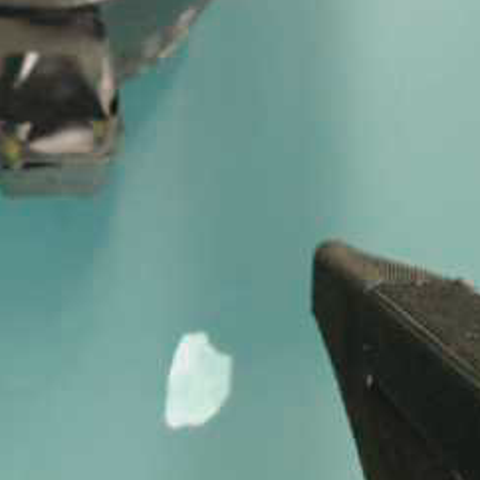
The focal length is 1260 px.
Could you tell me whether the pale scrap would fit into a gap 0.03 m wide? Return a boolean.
True
